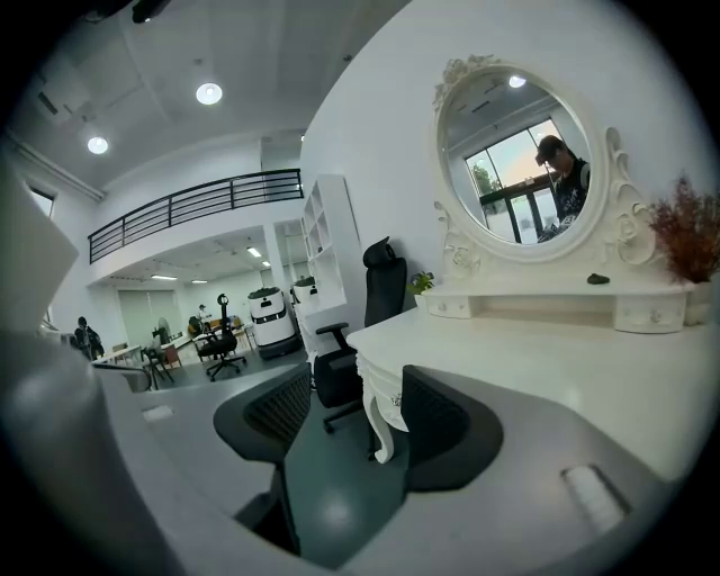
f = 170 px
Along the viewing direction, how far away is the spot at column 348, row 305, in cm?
135.1 centimeters or so.

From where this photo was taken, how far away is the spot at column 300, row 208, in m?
Its depth is about 3.312 meters.

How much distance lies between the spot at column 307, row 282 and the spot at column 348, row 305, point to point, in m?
The distance is about 1.489 meters.

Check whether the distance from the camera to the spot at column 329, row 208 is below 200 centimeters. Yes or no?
Yes

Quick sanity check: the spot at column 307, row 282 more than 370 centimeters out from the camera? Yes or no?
No

